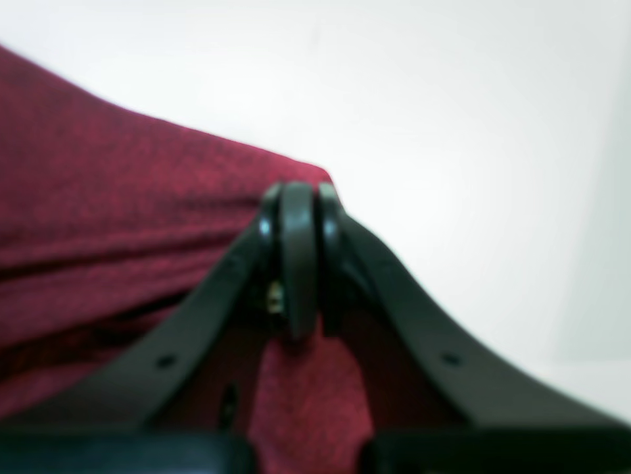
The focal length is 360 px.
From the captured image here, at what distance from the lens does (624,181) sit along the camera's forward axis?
0.210 metres

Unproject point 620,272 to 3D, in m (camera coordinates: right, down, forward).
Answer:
(0.170, 0.020, 0.200)

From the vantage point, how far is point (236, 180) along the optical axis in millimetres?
144

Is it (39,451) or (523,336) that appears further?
(523,336)

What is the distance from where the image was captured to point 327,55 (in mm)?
178

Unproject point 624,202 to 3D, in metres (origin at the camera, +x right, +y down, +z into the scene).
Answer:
(0.179, -0.020, 0.208)

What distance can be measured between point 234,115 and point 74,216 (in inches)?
3.04

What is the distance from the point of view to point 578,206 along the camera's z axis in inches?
7.86

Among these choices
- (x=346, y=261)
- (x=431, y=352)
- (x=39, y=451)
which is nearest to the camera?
(x=39, y=451)

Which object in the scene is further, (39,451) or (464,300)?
(464,300)

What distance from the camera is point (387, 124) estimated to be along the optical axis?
0.180 meters

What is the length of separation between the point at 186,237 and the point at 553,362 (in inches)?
7.30

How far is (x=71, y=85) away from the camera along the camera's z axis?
14.8 centimetres

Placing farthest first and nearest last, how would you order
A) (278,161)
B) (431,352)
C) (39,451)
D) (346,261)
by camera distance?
(278,161) → (346,261) → (431,352) → (39,451)

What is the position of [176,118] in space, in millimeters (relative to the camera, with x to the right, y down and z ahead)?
(-61, -51, 156)

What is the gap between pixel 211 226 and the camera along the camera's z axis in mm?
141

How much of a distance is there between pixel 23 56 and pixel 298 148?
119 mm

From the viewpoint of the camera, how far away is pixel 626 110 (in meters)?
0.219

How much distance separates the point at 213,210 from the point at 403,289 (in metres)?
0.092

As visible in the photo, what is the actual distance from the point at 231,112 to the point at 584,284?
20.2 centimetres

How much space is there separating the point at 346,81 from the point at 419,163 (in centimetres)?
5.5

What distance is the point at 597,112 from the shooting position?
21.3 centimetres
